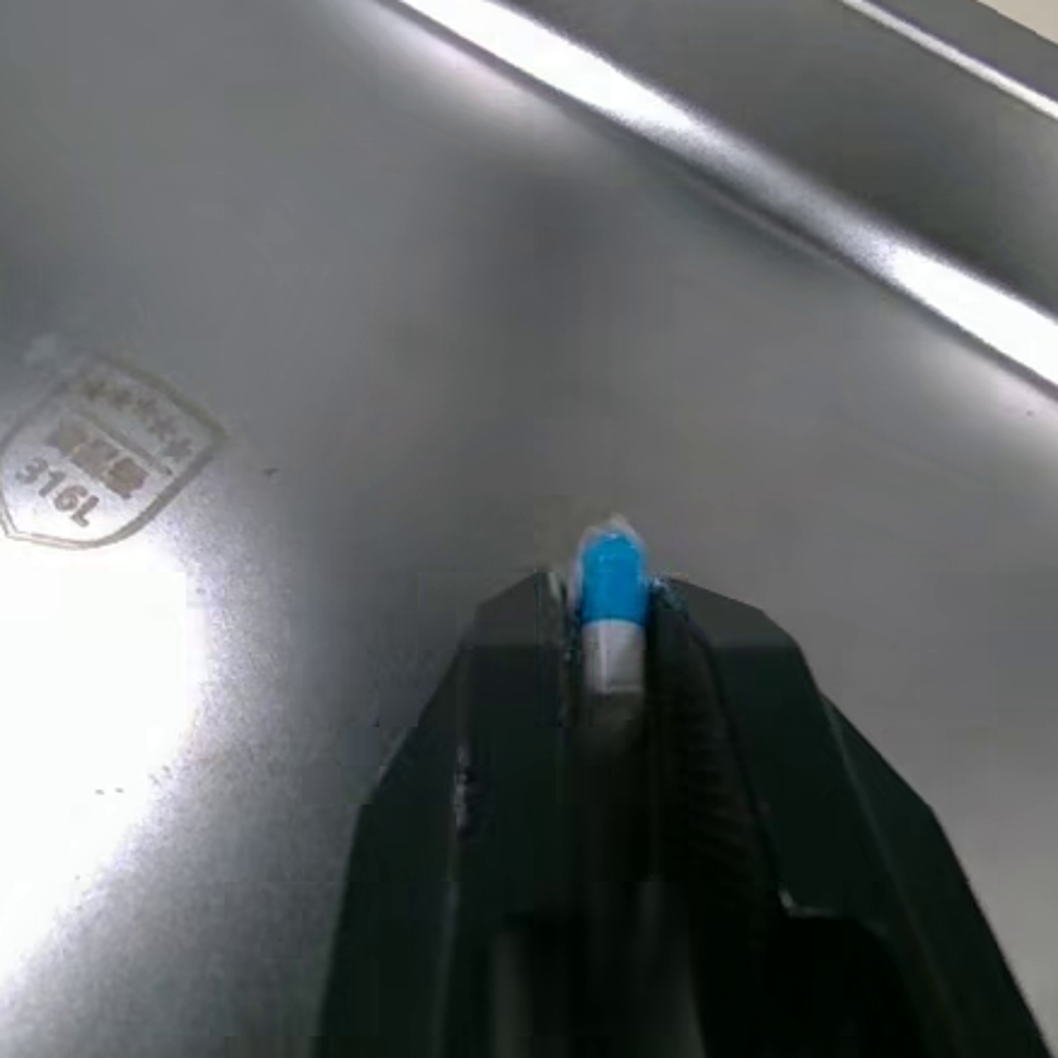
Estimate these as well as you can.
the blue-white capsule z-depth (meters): 0.100
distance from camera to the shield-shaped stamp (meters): 0.108
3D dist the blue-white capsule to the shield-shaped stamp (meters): 0.061
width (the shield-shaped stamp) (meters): 0.024
